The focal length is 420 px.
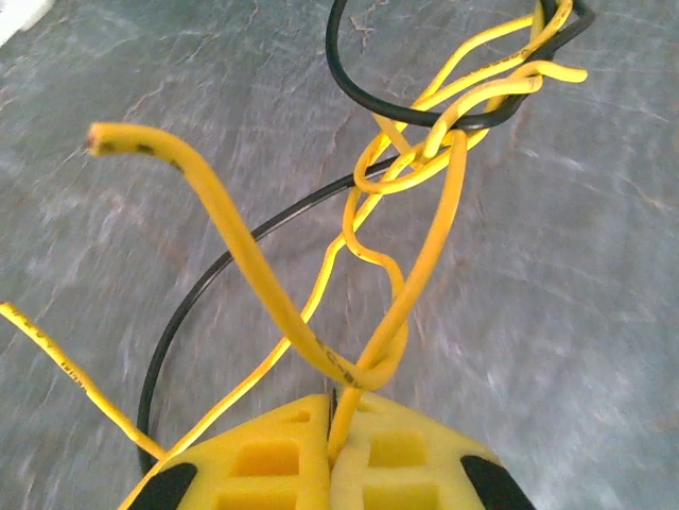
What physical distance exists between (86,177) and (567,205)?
16.6 centimetres

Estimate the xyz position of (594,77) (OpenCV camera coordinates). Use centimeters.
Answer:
(9.4, -6.4, 14.9)

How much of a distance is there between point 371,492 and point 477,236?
0.328 feet

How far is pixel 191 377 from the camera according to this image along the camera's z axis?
131mm

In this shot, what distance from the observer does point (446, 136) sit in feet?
0.296

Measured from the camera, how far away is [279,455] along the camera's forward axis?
2.79 inches

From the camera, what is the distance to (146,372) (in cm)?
12.9

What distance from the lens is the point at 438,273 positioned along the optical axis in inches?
5.34

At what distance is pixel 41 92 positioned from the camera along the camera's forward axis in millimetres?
153

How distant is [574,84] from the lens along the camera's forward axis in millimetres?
148

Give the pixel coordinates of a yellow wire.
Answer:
(430, 256)

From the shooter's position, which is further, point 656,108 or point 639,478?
point 656,108

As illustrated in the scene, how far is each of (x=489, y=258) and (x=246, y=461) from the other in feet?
0.329

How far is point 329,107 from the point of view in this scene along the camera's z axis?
149 millimetres

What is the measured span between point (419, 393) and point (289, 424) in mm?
65

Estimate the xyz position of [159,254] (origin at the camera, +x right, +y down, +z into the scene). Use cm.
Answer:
(-5.8, -0.1, 13.9)
